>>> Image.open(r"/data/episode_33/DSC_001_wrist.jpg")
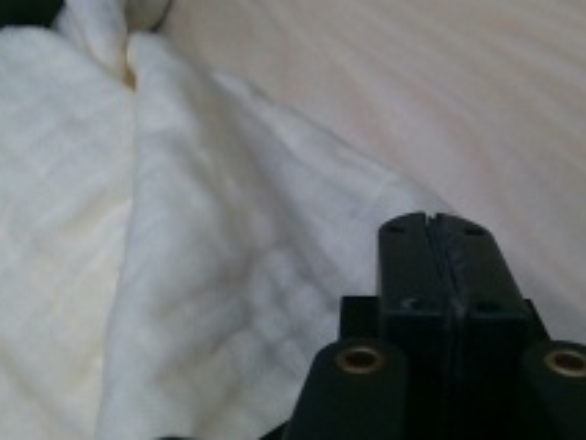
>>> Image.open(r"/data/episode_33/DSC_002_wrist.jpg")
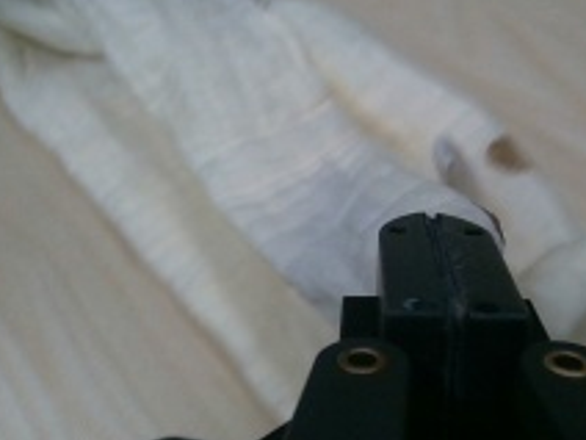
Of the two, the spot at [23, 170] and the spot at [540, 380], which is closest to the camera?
the spot at [540, 380]
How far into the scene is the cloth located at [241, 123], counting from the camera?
0.179 metres
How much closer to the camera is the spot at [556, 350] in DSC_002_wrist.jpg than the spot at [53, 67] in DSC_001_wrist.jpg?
0.073 metres
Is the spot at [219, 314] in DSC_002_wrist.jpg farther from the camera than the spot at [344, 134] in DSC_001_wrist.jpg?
yes
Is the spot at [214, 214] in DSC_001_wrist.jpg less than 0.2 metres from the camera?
yes
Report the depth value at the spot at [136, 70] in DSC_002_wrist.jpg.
0.189 metres
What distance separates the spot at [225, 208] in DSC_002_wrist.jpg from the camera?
0.175 metres
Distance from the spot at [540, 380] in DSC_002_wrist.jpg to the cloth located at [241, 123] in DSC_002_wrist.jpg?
0.131 metres
